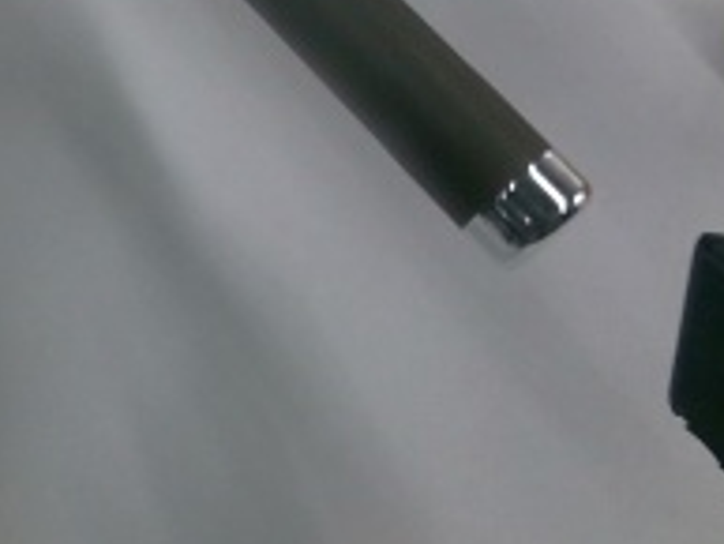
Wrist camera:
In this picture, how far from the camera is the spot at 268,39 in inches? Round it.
9 in
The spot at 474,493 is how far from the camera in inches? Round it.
7 in
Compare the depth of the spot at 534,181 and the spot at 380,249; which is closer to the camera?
the spot at 534,181
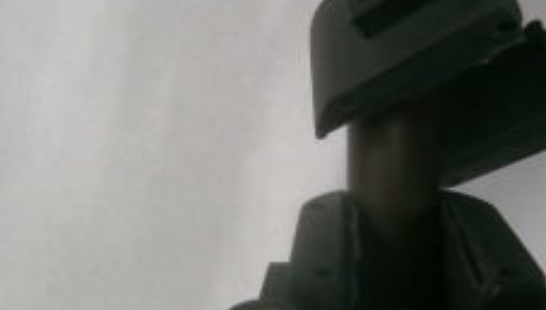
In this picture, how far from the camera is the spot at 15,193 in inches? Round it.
7 in
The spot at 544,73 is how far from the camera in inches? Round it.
4 in
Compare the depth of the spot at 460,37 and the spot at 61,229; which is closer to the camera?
the spot at 460,37
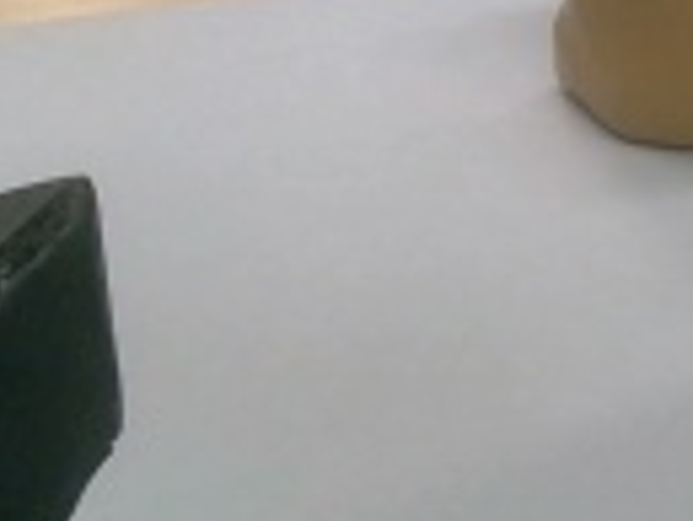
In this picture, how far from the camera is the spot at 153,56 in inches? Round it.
15 in
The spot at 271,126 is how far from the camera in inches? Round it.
14 in
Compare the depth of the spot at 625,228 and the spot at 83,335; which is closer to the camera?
the spot at 83,335
